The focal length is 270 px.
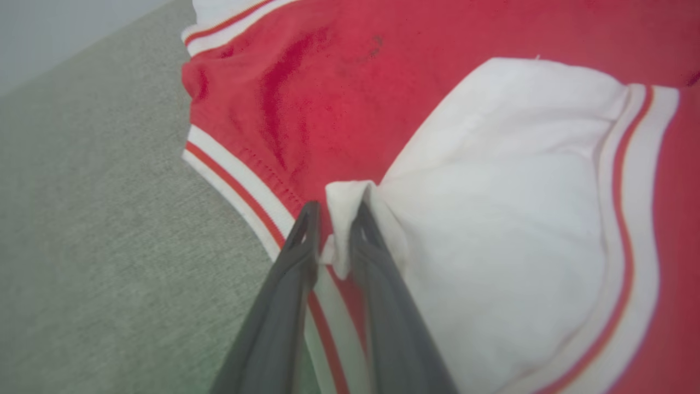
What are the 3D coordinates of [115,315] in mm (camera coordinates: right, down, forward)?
(-95, 52, 103)

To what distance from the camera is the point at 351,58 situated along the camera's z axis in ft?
0.45

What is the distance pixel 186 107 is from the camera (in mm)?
146

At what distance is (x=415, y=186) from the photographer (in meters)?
0.10

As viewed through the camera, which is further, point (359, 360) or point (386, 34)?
point (386, 34)

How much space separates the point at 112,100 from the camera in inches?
6.37

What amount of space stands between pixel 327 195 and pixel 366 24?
10.9cm

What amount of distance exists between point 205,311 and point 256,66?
0.11m

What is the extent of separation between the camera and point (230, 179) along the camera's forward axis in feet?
0.37

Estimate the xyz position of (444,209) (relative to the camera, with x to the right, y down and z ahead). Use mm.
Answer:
(35, 8, 97)

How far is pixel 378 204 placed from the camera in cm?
9.6

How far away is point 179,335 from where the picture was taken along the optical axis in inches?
3.85

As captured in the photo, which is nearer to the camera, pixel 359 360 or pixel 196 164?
pixel 359 360

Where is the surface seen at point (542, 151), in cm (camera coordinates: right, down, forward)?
(7.5, -1.4, 10.2)

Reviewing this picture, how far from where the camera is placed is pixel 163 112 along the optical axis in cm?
14.8

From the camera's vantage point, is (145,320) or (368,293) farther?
(145,320)

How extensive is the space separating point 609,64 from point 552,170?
0.08 m

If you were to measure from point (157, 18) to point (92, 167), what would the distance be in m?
0.14

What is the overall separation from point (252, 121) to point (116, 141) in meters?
0.09

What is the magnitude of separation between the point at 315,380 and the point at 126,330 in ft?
0.26

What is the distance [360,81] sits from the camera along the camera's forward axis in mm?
131

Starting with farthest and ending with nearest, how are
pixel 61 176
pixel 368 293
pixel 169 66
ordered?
pixel 169 66, pixel 61 176, pixel 368 293

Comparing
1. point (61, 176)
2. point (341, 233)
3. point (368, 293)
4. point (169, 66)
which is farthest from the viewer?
point (169, 66)
